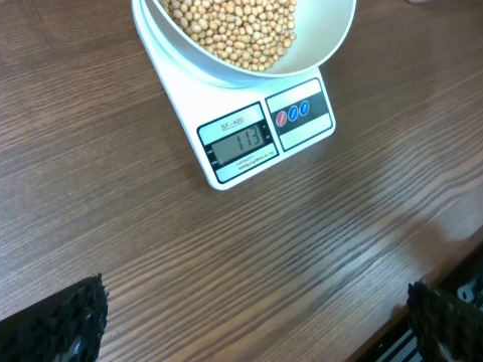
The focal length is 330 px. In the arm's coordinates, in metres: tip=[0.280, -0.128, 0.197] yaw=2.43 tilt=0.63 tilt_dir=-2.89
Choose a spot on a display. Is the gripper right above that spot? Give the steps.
Display: pixel (246, 141)
Where the gripper would land: (172, 229)
Gap right in the image: about 0.062 m
Gap up in the image: about 0.081 m
Image right, in the arm's axes = (cos(yaw), sin(yaw)) = (cos(2.43), sin(2.43)) = (-0.757, 0.653)
Image up, in the arm's axes = (-sin(yaw), cos(yaw)) = (-0.653, -0.757)
Move = gap right * image right + gap up * image up = 0.062 * (-0.757, 0.653) + 0.081 * (-0.653, -0.757) = (-0.100, -0.021) m
Goal = tip + move = (0.280, -0.128) + (-0.100, -0.021) = (0.180, -0.149) m
Distance to move = sqrt((-0.100)^2 + (-0.021)^2) = 0.102 m
Lined up (within 0.02 m)? 0.102 >= 0.02, so no
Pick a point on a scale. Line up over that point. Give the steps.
Scale: pixel (252, 122)
Where the gripper would land: (172, 229)
Gap right in the image: about 0.066 m
Gap up in the image: about 0.099 m
Image right, in the arm's axes = (cos(yaw), sin(yaw)) = (cos(2.43), sin(2.43)) = (-0.757, 0.653)
Image up, in the arm's axes = (-sin(yaw), cos(yaw)) = (-0.653, -0.757)
Move = gap right * image right + gap up * image up = 0.066 * (-0.757, 0.653) + 0.099 * (-0.653, -0.757) = (-0.115, -0.032) m
Goal = tip + move = (0.280, -0.128) + (-0.115, -0.032) = (0.165, -0.160) m
Distance to move = sqrt((-0.115)^2 + (-0.032)^2) = 0.119 m
Lined up already (within 0.02 m)? 0.119 >= 0.02, so no
